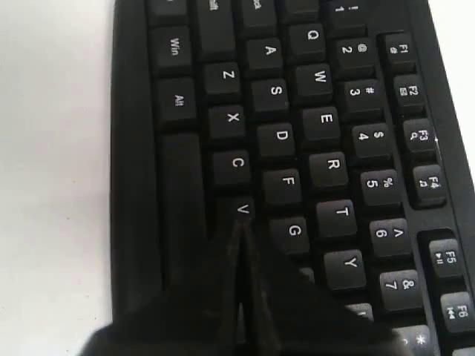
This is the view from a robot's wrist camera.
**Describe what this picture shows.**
A black keyboard with white lettering lies on a white surface, with a blurry dark gripper reaching in from the bottom of the view.

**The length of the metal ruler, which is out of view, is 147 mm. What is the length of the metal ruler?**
147 mm

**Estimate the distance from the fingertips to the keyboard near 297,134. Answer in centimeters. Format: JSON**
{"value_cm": 5.9}

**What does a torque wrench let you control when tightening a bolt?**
It lets you control how much turning force is applied to the bolt.

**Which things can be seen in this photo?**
A black keyboard, a white surface and a dark gripper

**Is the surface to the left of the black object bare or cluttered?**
The surface on the left is bare.

